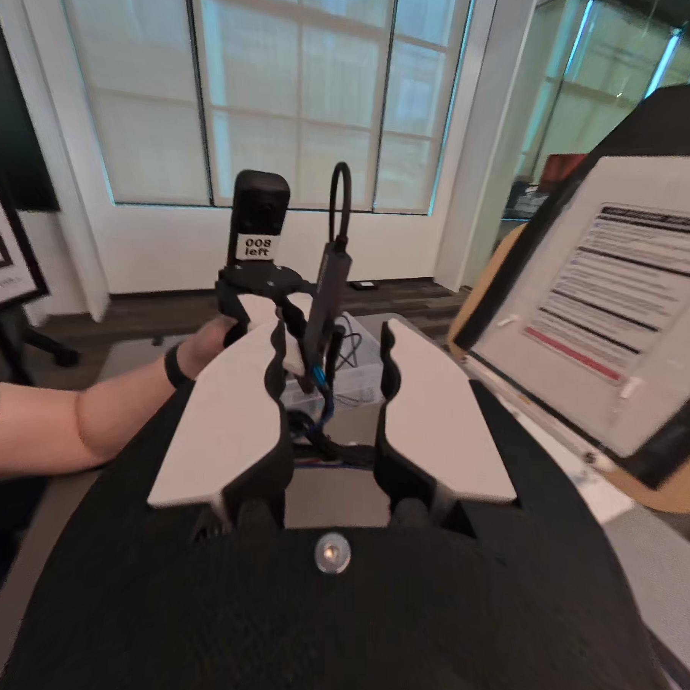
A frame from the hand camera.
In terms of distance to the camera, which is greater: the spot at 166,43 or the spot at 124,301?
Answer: The spot at 124,301.
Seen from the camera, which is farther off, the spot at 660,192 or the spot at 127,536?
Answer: The spot at 660,192.
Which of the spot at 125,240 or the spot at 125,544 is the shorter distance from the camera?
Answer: The spot at 125,544.
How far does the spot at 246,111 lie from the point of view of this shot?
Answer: 2.37 meters.
